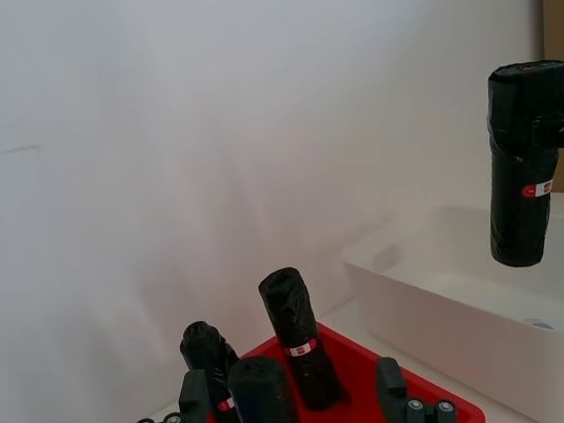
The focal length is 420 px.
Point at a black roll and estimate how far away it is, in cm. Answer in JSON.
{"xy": [283, 289], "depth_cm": 39.2}
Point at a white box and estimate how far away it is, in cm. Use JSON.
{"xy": [521, 334], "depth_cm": 32.7}
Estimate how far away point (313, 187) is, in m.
0.586
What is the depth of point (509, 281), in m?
0.541
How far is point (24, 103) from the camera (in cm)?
40.6
